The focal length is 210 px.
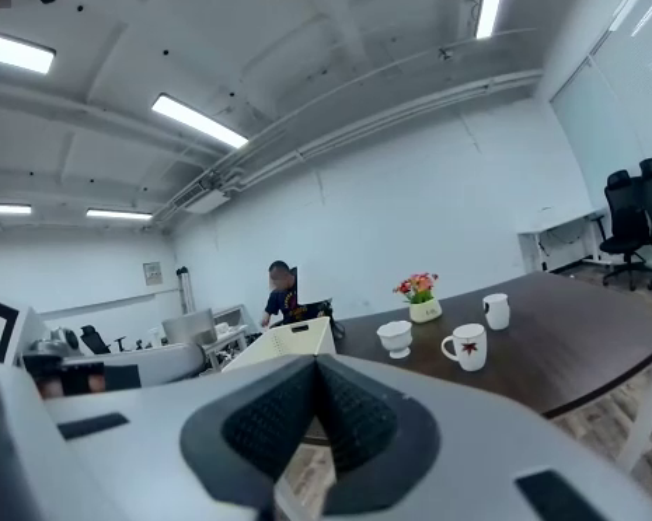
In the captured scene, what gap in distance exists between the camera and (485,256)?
2.507 metres

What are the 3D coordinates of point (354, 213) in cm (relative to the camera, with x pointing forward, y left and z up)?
(315.0, -43.2, 71.6)

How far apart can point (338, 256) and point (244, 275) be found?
6.436 ft

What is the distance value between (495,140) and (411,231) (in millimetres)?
1869

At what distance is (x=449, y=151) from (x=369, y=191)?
1.317 meters

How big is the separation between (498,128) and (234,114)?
154.76 inches

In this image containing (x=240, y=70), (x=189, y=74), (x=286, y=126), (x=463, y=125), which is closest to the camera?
(x=189, y=74)

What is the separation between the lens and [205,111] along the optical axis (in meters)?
2.333

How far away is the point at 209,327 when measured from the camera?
4.439 feet

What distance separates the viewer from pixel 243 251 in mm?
3962

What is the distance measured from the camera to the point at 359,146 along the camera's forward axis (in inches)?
120.27

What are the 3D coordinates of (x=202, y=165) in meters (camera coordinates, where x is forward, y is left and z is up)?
(3.065, 2.104, 1.607)

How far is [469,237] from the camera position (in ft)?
8.450

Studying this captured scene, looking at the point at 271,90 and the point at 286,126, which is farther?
the point at 286,126

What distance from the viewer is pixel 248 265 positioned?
3.923 m

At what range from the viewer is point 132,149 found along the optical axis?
7.193ft

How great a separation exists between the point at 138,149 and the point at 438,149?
176.02 inches

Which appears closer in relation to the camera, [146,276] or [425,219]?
[425,219]

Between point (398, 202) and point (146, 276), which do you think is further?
point (146, 276)

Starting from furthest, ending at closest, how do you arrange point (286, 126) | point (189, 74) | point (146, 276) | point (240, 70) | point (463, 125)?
point (146, 276) > point (286, 126) > point (463, 125) > point (240, 70) > point (189, 74)

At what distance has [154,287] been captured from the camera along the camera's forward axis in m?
4.178

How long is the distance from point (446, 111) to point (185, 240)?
6.054 m

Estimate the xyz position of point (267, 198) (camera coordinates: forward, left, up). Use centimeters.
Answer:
(370.7, 108.9, 115.6)
